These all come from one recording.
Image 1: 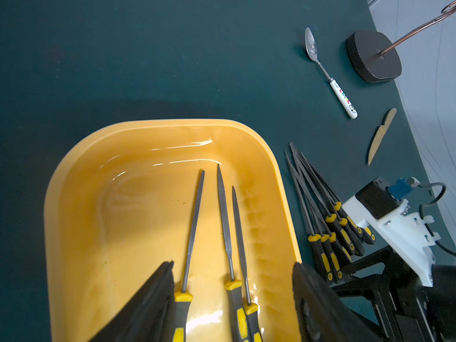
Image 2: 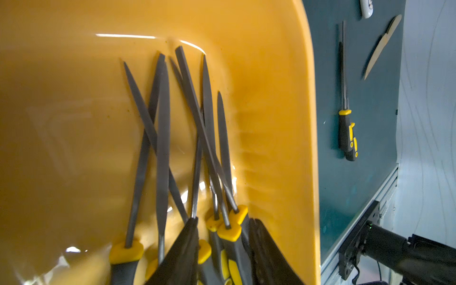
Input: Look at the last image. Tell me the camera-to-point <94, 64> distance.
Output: approx. 3.2 inches
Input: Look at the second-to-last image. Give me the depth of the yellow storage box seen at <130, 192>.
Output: approx. 7.0 inches
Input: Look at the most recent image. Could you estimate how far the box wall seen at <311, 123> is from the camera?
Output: approx. 3.2 inches
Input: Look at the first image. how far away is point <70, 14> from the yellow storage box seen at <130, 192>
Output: approx. 6.9 inches
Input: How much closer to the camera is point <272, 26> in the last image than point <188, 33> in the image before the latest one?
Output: 6.5 inches
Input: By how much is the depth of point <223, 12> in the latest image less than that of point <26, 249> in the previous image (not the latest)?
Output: 2.4 inches
